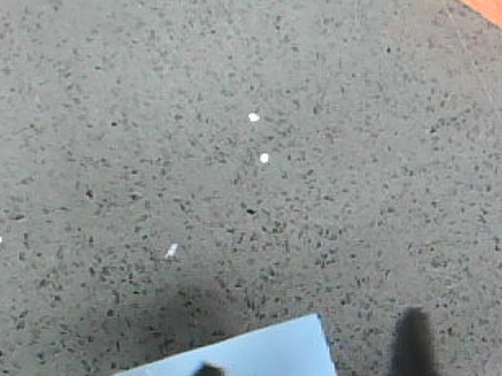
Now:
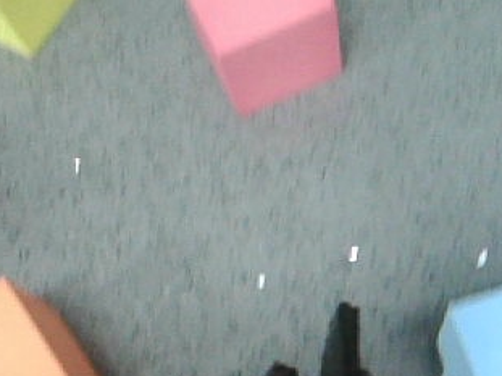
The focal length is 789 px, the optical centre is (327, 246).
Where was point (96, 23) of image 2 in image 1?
out of view
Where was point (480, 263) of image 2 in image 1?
[167, 257]
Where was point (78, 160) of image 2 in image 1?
out of view
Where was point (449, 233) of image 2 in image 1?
[131, 214]
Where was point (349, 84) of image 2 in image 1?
out of view
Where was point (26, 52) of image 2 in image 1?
out of view
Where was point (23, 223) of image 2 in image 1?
out of view
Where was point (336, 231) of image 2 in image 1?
out of view
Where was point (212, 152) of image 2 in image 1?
out of view
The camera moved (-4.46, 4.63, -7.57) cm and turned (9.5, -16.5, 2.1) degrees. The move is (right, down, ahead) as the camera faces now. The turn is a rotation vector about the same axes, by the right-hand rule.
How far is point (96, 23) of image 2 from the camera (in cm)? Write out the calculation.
In image 1: out of view, so can't triangulate
Estimated depth ≈ 44.2 cm
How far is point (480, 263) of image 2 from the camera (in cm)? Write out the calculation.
In image 1: (167, 257)
Lens distortion: small
Corrected for the turn = (167, 257) rotated by (-9.5, 16.5, -2.1) degrees = (399, 391)
Shift in y = 391 − 263 = 128 px
Pixels from centre = 391 − 246 = 145 px
Depth = (focal length × move down − pixels from centre × move ahead) ÷ shift = (789 × 4.63 − 145 × (-7.57)) ÷ 128 = (3653.07 − (-1097.65)) ÷ 128 = 4750.72 ÷ 128 = 37.1 cm
